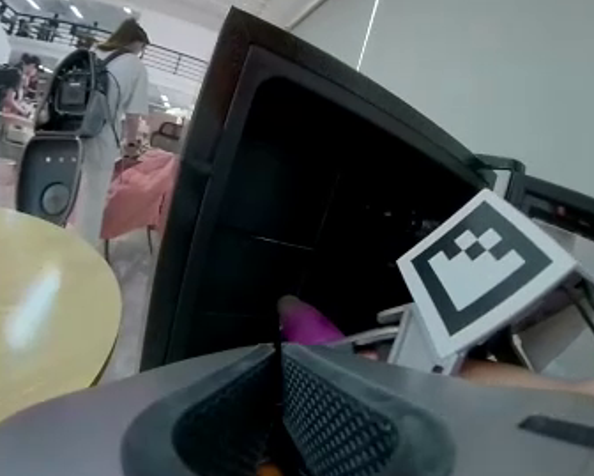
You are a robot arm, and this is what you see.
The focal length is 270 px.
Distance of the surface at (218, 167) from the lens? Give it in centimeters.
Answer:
I'd estimate 16.8 centimeters.
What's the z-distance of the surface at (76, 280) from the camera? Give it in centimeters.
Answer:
Somewhere near 33.4 centimeters.
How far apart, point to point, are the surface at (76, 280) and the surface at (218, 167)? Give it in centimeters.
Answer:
Straight line: 35.0 centimeters.
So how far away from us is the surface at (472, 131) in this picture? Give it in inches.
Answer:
Roughly 30.2 inches from the viewpoint.
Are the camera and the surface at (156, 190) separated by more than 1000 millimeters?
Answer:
Yes.
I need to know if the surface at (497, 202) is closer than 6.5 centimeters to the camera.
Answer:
No.
